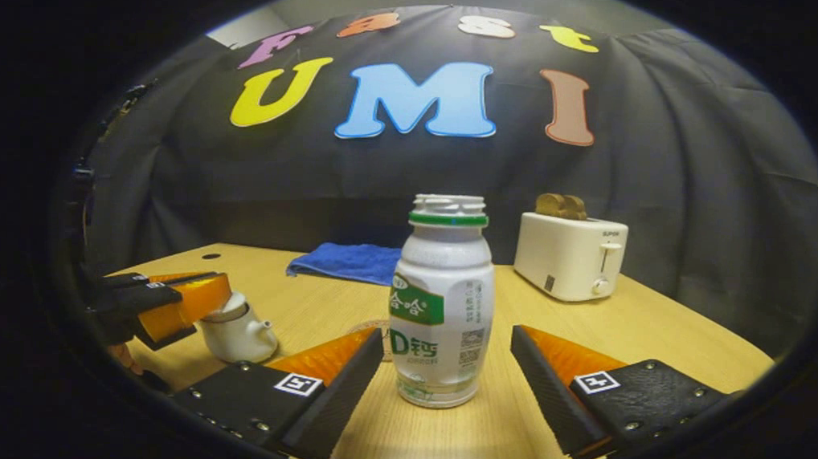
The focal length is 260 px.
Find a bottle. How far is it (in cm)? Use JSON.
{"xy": [442, 286], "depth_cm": 12.5}
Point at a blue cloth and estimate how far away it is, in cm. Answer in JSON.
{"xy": [364, 262], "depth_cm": 49.3}
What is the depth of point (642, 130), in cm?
46.3
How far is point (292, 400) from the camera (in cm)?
6.2
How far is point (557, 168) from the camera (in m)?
0.522
